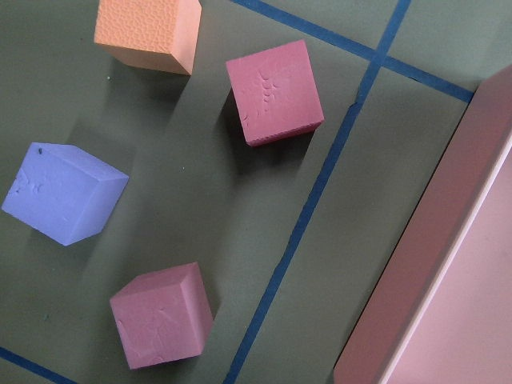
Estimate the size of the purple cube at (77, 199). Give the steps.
True size ~ 7.9 cm
Opposite edges: (20, 169), (108, 216)
Apparent size = sqrt((108 - 20)**2 + (216 - 169)**2) = 100 px
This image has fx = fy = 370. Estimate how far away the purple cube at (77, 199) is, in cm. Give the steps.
Depth = focal length * true size / apparent size = 370 * 7.9 / 100 = 29.2 cm
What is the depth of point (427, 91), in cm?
31.9
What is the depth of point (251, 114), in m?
0.272
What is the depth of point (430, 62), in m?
0.317
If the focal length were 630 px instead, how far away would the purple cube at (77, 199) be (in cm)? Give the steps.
Depth = focal length * true size / apparent size = 630 * 7.9 / 100 = 49.8 cm
